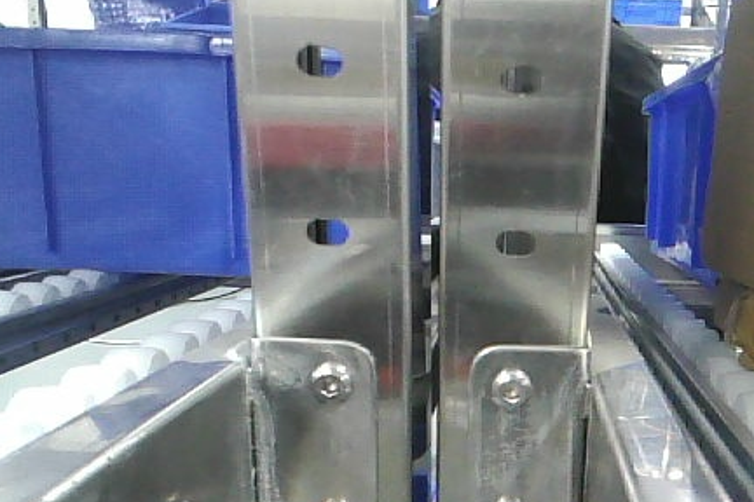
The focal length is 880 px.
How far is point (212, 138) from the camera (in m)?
0.645
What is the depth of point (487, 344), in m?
0.283
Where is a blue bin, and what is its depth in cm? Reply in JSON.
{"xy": [105, 138], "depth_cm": 64.6}
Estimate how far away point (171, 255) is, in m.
0.675
